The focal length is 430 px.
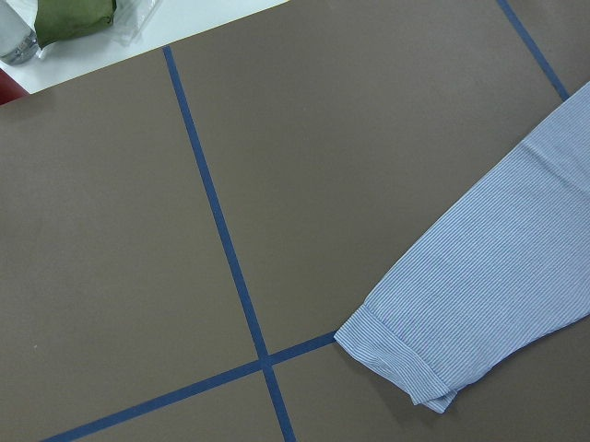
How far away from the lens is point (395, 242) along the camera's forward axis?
433 mm

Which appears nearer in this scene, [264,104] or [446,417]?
[446,417]

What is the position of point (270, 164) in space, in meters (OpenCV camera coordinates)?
(-0.027, -0.065, 0.470)

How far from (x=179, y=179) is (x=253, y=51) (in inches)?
7.16

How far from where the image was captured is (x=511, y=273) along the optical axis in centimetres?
41.2

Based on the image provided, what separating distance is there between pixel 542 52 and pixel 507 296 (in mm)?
286

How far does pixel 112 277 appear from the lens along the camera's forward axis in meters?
0.446

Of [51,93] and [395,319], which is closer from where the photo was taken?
[395,319]

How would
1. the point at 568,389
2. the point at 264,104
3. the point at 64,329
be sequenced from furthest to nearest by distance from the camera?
the point at 264,104 → the point at 64,329 → the point at 568,389

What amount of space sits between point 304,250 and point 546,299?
0.233 m

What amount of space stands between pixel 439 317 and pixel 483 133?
0.675 feet

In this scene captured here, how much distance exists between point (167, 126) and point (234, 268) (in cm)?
18.9

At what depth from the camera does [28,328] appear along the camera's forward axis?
17.23 inches

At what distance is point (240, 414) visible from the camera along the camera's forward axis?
396mm

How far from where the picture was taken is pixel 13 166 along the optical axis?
0.497m

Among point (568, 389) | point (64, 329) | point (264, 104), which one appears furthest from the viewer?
point (264, 104)

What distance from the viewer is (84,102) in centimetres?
51.5

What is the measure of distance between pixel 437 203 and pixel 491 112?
0.407 ft

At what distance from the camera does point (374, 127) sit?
1.551 feet

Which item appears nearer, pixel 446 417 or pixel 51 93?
pixel 446 417

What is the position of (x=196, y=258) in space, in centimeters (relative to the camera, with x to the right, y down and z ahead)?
(-10.2, 3.6, 44.5)

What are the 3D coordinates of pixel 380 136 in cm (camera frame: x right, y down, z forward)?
(9.3, -9.5, 46.9)

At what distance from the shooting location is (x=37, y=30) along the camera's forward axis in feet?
2.101
